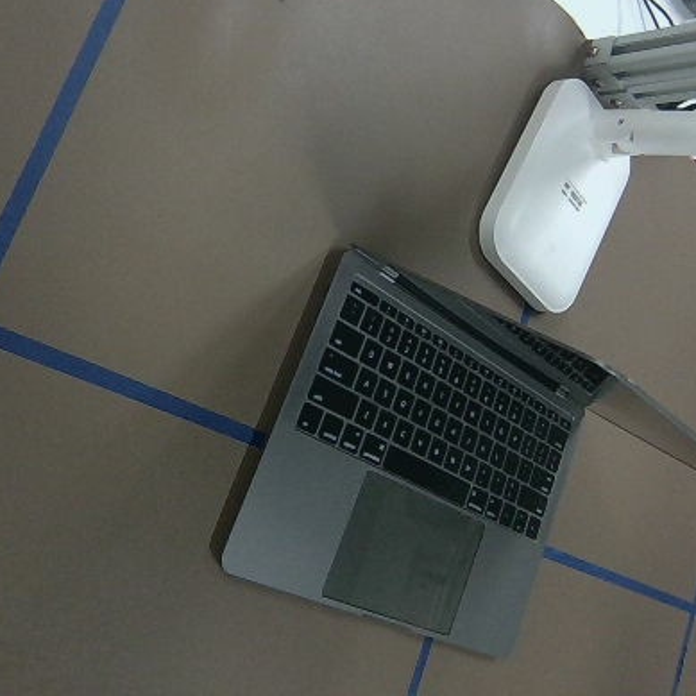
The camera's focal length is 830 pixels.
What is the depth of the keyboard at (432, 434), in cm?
59.9
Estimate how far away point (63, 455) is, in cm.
42.8
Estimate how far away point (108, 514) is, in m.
0.445
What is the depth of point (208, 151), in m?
0.474
